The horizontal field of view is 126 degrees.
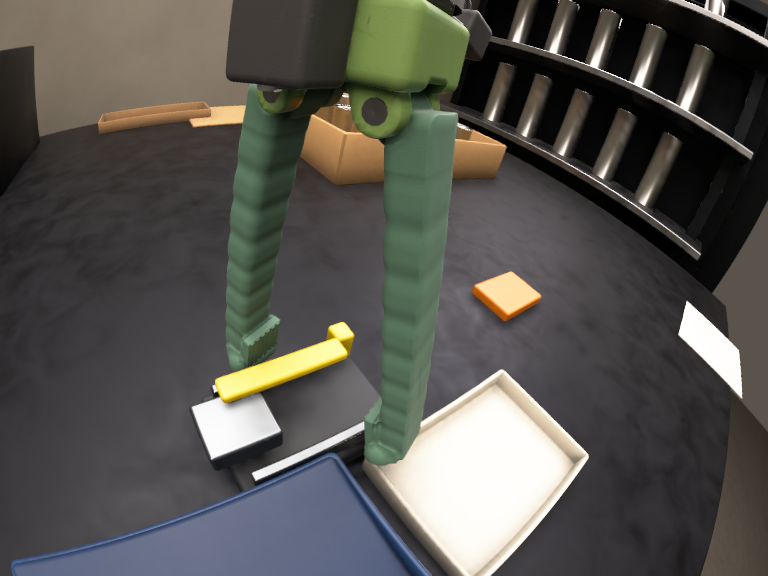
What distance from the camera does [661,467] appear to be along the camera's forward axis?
26.1cm

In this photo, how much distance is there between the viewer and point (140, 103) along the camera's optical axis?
1009mm

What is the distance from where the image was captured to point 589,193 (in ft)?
4.29

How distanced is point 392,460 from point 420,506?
5.3cm

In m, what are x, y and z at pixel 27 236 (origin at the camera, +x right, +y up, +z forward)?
(-0.511, 0.074, 0.306)

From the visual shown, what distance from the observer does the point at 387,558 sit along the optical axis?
147mm

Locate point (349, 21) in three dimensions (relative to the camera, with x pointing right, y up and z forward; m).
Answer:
(-0.009, 0.073, 0.075)

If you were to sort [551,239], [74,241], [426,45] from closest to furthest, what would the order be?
[426,45] → [74,241] → [551,239]

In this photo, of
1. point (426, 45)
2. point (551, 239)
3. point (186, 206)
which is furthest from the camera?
point (551, 239)

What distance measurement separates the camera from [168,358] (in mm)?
255

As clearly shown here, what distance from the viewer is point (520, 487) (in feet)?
0.76

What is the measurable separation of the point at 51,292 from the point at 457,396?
1.461 ft

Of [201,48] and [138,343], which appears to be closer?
[138,343]

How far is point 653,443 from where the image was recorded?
287 mm

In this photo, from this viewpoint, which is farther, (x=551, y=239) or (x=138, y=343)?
(x=551, y=239)

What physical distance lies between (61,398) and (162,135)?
0.72m

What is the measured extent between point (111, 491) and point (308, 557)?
149 mm

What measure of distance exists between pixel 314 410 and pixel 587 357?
1.115 feet

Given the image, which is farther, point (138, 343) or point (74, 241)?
point (74, 241)

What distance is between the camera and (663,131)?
87.2 centimetres

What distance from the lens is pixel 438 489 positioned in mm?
222

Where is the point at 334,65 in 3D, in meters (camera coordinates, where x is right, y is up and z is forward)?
(-0.013, 0.060, 0.081)

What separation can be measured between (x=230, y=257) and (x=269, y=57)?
0.13m
